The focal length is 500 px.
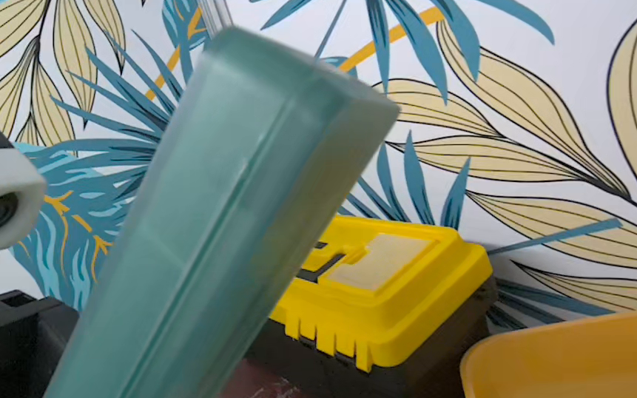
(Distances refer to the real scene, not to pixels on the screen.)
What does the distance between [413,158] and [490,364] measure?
0.856 feet

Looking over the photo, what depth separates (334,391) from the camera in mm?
610

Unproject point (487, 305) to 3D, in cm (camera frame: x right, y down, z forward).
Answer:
(16.1, 10.1, 56.6)

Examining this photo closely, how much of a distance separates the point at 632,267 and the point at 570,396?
0.444ft

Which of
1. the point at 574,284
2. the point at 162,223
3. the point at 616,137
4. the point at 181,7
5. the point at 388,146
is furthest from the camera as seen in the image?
the point at 181,7

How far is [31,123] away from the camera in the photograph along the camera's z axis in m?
0.664

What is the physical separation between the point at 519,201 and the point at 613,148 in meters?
0.111

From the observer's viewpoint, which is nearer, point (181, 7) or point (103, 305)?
point (103, 305)

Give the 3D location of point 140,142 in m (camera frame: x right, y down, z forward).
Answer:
(-0.297, -0.088, 0.783)

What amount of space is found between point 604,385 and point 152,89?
679 mm

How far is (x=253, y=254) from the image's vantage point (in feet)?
0.309

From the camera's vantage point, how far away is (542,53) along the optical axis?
55.7 cm

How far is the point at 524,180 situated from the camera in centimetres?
62.8

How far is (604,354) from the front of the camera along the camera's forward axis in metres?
0.573

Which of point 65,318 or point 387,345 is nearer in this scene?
point 65,318

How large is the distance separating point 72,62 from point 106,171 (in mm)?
165

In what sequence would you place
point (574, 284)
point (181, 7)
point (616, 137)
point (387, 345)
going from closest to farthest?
point (387, 345) < point (616, 137) < point (574, 284) < point (181, 7)

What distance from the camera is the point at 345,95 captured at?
0.090 metres

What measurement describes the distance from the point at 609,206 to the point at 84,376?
1.896ft

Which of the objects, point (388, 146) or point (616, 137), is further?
point (388, 146)

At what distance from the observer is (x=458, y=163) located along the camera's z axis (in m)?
0.675

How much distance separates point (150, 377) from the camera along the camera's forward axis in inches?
3.93

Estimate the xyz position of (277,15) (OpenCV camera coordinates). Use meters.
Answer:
(-0.070, -0.261, 0.771)
